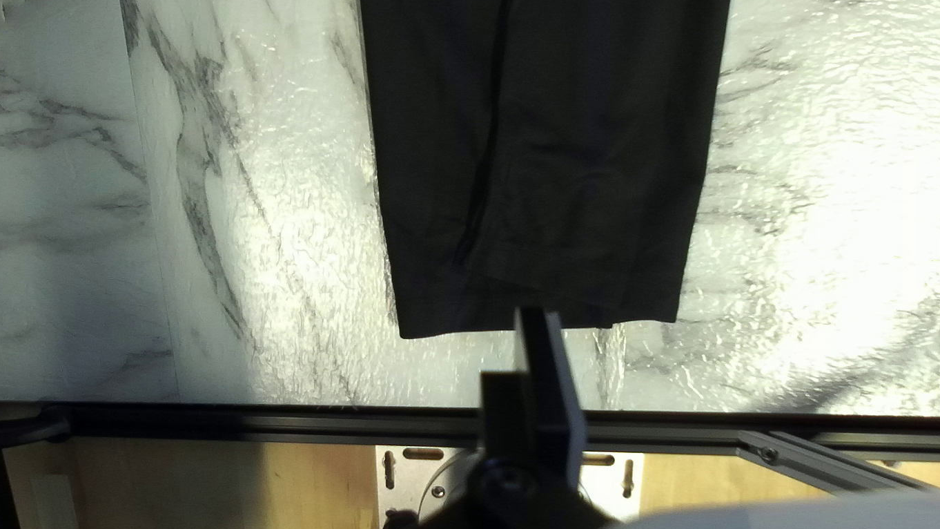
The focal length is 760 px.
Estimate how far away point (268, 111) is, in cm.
46.3
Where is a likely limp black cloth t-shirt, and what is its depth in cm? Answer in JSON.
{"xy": [544, 51], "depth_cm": 43.3}
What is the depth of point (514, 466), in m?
0.111
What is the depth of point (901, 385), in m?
0.487
